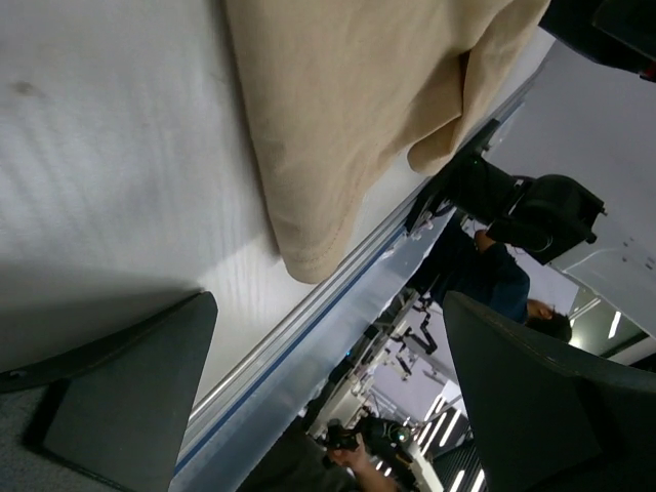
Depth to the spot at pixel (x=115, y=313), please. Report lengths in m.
roughly 0.108 m
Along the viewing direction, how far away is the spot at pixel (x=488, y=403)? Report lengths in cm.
roughly 10.8 cm
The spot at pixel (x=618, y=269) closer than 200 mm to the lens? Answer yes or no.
no
